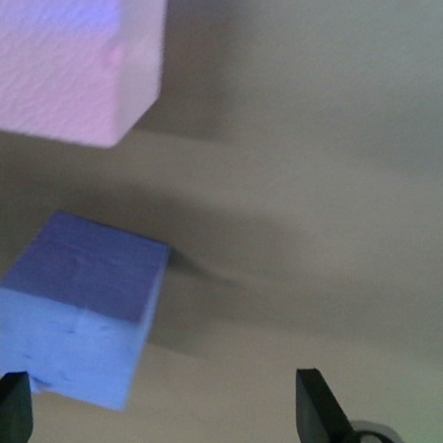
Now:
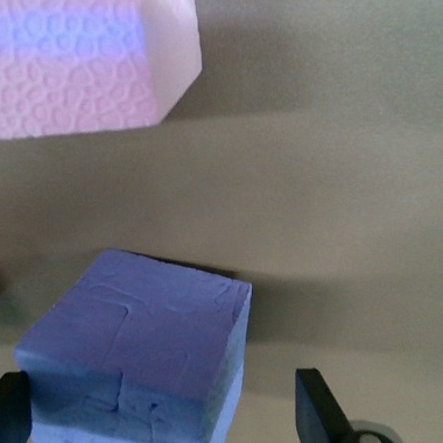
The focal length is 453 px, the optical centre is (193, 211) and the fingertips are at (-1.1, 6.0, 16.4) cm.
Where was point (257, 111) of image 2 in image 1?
[193, 136]
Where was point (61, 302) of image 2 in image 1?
[28, 250]
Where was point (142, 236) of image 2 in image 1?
[87, 205]
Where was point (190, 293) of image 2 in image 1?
[123, 250]
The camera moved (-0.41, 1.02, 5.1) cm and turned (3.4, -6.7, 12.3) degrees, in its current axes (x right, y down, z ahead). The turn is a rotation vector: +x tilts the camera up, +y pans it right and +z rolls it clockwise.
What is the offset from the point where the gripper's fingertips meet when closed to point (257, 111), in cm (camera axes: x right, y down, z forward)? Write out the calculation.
In image 1: (193, 136)
Lens distortion: small
With the camera's turn undone = (193, 136) rotated by (-3.4, 6.7, -12.3) degrees = (232, 159)
Disparity in y = 159 − 111 = 48 px
Pixels from centre = 159 − 211 = -52 px
Depth = (focal length × move down − pixels from centre × move ahead) ÷ disparity = (453 × 1.02 − (-52) × 5.1) ÷ 48 = (462.06 − (-265.2)) ÷ 48 = 727.26 ÷ 48 = 15.2 cm
Right of the camera = (x − centre x) × depth ÷ focal length = (257 − 193) × 15.2 ÷ 453 = 2.1 cm
Down from the camera = (y − centre y) × depth ÷ focal length = (111 − 211) × 15.2 ÷ 453 = -3.4 cm
Offset = (right, down, depth) − fingertips = (2.1, -3.4, 15.2) − (-1.1, 6.0, 16.4) = (3.2, -9.4, -1.2) cm
Would the fingertips close on that exact spot? no
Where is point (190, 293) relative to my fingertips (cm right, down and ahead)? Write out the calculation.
In image 1: (123, 250)
Lens distortion: small
With the camera's turn undone = (123, 250) rotated by (-3.4, 6.7, -12.3) degrees = (189, 285)
Disparity in y = 285 − 293 = -8 px, too small to triangulate
Depth by eye ≈ 16.3 cm
Right of the camera = (x − centre x) × depth ÷ focal length = (190 − 193) × 16.3 ÷ 453 = -0.1 cm
Down from the camera = (y − centre y) × depth ÷ focal length = (293 − 211) × 16.3 ÷ 453 = 3.0 cm
Offset = (right, down, depth) − fingertips = (-0.1, 3.0, 16.3) − (-1.1, 6.0, 16.4) = (1.0, -3.0, -0.1) cm
Would the fingertips close on that exact spot? no
